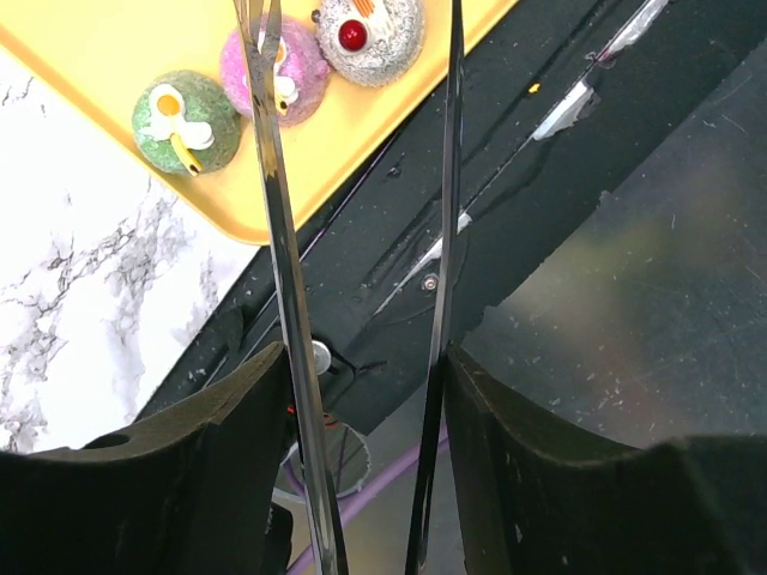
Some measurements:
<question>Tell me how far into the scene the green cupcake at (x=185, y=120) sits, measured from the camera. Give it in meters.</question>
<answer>0.238 meters</answer>
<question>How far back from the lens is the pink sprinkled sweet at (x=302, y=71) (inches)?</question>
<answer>9.2 inches</answer>
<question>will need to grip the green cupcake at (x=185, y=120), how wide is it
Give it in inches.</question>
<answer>2.1 inches</answer>
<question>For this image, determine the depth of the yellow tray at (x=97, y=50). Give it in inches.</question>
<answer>10.0 inches</answer>
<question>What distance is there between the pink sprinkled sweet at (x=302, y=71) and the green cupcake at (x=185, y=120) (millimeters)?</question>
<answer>65 millimeters</answer>
